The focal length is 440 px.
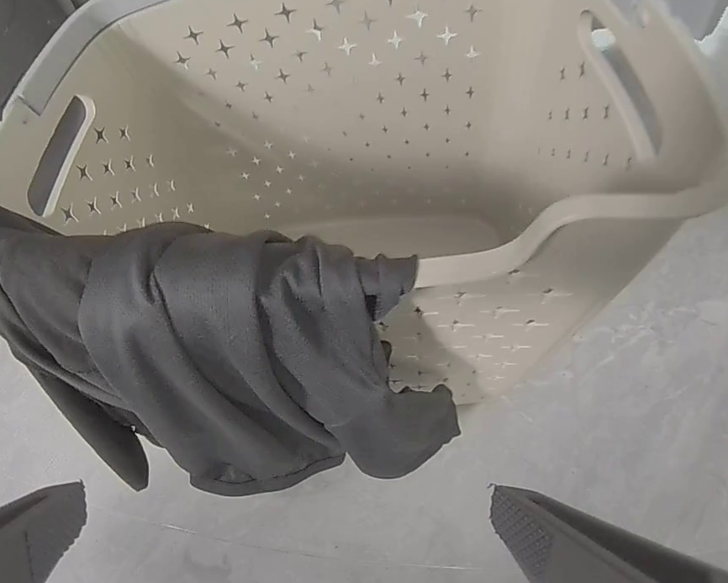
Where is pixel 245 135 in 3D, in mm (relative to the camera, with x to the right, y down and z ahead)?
(-117, -160, 416)

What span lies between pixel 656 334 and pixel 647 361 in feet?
0.112

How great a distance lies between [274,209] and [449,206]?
212 mm

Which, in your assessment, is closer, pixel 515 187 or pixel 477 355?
pixel 477 355

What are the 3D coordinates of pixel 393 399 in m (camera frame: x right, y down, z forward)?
(0.016, 0.056, 0.229)

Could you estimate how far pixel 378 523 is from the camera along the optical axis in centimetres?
41.3

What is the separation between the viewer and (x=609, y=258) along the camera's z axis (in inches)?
6.31

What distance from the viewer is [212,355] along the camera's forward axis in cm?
17.1

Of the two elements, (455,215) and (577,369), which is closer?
(577,369)

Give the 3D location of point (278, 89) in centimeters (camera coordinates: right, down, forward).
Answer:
(-7.2, -18.3, 36.6)

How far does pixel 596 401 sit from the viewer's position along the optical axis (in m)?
0.435

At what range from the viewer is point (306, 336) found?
175 millimetres

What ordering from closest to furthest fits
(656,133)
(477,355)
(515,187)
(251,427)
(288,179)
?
(656,133) < (251,427) < (477,355) < (515,187) < (288,179)

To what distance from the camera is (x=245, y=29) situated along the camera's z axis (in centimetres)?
30.8

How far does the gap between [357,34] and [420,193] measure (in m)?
0.212

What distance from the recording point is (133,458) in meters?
0.290

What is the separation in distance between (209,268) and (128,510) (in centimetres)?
43.9

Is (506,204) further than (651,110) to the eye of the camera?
Yes

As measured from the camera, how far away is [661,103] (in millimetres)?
182

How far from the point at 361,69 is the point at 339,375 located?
273 millimetres

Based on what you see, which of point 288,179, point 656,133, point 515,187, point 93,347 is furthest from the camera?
point 288,179

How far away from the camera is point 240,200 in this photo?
1.624ft

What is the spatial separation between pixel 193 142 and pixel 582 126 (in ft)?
1.124
